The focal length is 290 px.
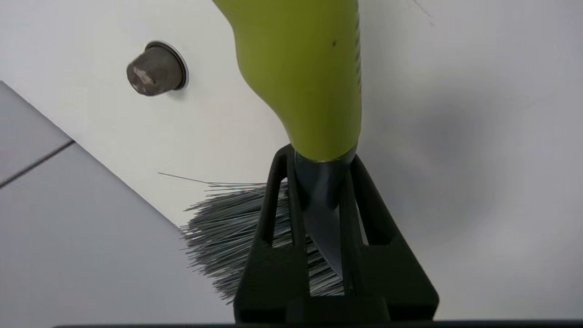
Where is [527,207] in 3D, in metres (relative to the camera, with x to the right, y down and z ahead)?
(0.139, 0.024, 0.175)

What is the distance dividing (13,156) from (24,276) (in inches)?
4.74

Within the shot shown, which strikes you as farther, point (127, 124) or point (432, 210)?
point (127, 124)

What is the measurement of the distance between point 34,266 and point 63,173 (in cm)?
9.6

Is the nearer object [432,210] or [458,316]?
[432,210]

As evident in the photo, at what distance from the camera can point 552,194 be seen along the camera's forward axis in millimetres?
165

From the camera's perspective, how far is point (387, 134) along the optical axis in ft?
0.592

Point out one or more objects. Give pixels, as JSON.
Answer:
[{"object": "brush", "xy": [305, 82]}]

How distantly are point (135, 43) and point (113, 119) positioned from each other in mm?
103

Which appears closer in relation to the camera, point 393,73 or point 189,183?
point 393,73

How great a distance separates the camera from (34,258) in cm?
28.3

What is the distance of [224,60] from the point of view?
19.0 centimetres

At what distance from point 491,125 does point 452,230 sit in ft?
0.287

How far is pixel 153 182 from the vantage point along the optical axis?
328 mm

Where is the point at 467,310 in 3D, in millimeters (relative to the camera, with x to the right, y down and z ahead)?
(155, 130, 264)

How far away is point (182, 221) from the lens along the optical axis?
1.190 ft

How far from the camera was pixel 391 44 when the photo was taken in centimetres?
14.7

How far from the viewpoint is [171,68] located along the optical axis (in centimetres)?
20.0
